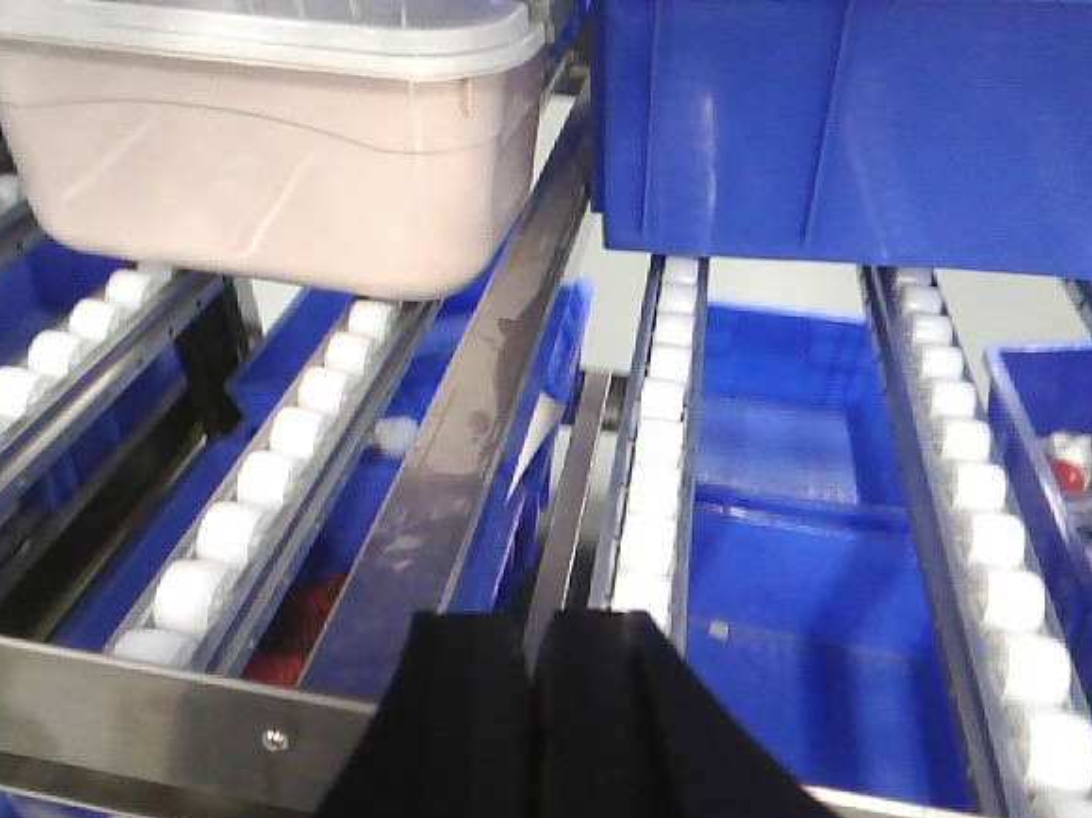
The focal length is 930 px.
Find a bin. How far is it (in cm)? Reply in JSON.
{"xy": [259, 163], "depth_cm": 47.8}
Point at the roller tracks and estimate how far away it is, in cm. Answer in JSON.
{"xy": [659, 474], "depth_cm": 42.8}
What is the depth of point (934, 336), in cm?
54.1
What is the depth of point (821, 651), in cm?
110.8
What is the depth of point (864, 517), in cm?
103.6
